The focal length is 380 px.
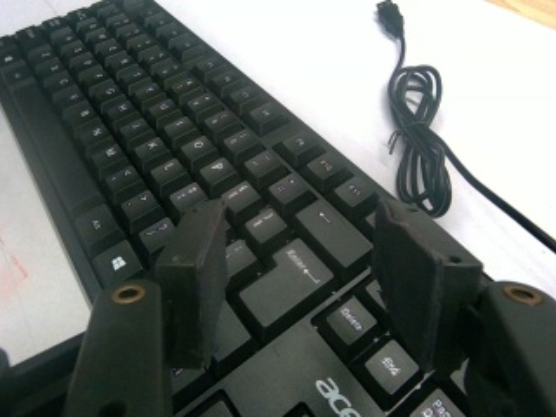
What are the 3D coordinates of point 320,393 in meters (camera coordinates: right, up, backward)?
(0.014, -0.060, -0.123)

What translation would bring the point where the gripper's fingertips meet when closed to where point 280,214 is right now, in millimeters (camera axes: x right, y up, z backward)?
(-4, 4, -50)

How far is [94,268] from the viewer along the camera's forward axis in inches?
5.91

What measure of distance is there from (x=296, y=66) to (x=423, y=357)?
22.6 centimetres

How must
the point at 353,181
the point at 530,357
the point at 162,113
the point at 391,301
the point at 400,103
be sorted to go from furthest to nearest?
1. the point at 400,103
2. the point at 162,113
3. the point at 353,181
4. the point at 391,301
5. the point at 530,357

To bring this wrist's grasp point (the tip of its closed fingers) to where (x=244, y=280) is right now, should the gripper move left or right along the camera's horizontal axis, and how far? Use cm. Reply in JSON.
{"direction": "left", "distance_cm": 1.9}

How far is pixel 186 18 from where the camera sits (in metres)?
0.30

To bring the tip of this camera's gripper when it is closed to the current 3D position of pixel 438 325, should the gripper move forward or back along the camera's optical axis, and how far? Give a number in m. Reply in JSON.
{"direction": "back", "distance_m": 0.038}

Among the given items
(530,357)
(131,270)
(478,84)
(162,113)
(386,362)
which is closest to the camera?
(530,357)

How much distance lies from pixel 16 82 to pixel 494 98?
300 millimetres

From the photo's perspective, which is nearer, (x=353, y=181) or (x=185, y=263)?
(x=185, y=263)

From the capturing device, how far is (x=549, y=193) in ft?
0.65

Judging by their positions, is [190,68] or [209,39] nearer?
[190,68]

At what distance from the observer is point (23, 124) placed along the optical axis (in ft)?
0.68

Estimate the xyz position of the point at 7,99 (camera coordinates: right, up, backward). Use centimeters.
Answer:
(-16.4, 6.6, -22.2)

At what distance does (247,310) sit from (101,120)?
14.2 centimetres

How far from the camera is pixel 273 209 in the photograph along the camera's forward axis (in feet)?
0.54

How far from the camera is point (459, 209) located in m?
0.19

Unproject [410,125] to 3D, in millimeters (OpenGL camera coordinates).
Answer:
(72, 45, -207)

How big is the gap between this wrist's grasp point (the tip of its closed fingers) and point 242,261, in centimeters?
4.2

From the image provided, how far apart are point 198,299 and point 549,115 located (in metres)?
0.26

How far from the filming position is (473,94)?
24.8cm

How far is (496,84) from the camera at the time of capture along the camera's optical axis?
25.5 cm

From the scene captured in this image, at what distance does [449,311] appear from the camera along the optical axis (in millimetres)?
73

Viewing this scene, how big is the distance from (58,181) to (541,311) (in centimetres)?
19.0

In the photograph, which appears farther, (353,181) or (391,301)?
(353,181)
